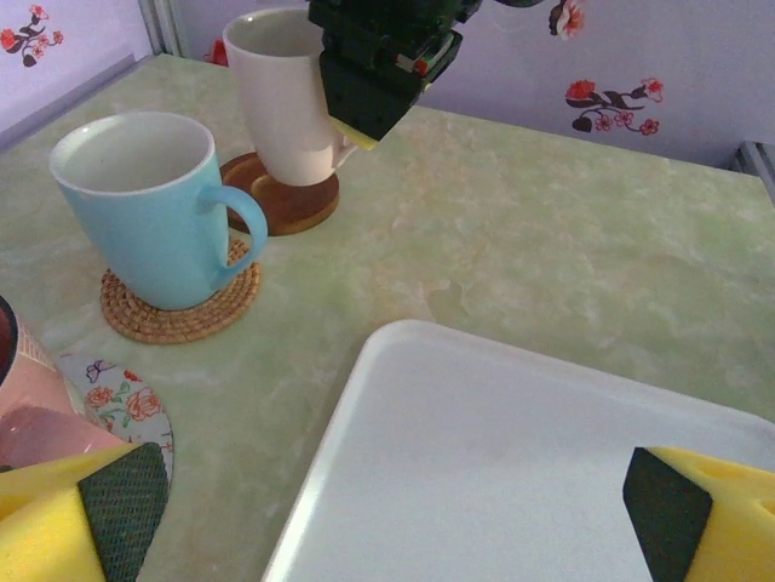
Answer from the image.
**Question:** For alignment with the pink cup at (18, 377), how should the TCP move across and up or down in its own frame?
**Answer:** left: 12.5 centimetres / down: 2.9 centimetres

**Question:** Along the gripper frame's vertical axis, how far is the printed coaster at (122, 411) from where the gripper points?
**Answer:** down: 12.0 centimetres

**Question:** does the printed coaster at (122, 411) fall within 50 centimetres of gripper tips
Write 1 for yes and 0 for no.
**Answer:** 1

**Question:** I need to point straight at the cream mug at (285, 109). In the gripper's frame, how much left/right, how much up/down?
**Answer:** left: 7.1 centimetres / up: 2.6 centimetres

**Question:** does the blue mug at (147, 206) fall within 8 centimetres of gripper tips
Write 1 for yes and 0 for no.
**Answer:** 0

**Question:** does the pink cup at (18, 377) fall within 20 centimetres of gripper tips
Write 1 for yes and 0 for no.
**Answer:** 1

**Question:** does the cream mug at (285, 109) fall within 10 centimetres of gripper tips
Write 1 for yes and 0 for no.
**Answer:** 0

